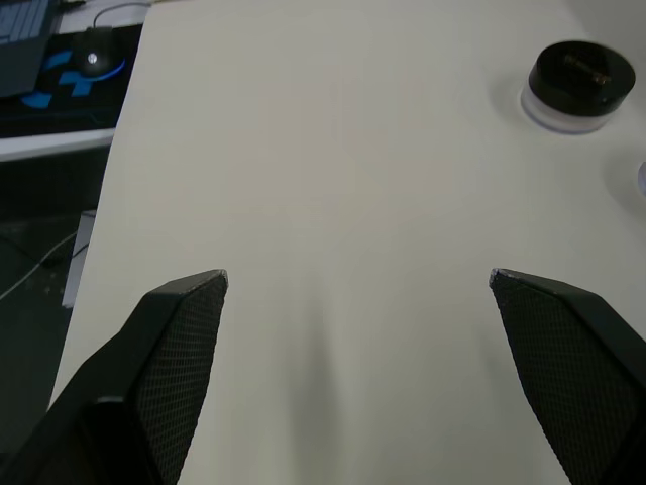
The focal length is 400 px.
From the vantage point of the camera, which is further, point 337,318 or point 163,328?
point 337,318

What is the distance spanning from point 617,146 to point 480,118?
0.247ft

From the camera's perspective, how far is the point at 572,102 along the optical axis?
0.215m

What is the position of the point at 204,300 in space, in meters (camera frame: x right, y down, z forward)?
(-0.025, 0.012, 0.084)

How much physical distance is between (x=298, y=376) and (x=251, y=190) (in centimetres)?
11.0

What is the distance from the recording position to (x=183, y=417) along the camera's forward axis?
7.1 centimetres

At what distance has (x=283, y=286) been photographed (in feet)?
0.653

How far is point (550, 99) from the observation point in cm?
22.0

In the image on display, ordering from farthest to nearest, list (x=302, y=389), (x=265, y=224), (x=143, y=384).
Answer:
(x=265, y=224) → (x=302, y=389) → (x=143, y=384)

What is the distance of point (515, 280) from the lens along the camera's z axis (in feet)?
0.288

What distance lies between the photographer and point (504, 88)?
0.251 meters

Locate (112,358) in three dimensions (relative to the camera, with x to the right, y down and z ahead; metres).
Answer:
(-0.032, 0.018, 0.060)

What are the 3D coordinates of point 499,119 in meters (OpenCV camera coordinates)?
(0.107, -0.074, 0.239)

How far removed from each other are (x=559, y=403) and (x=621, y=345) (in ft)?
0.056

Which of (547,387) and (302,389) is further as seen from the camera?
(302,389)

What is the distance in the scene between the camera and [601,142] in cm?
22.3

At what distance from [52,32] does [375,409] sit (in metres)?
0.720

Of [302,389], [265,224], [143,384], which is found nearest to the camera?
[143,384]

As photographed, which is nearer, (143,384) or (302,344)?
(143,384)

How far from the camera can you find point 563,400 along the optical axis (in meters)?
0.072

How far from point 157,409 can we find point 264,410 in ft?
0.388

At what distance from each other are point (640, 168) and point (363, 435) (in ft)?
0.650

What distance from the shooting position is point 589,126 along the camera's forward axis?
0.725 ft
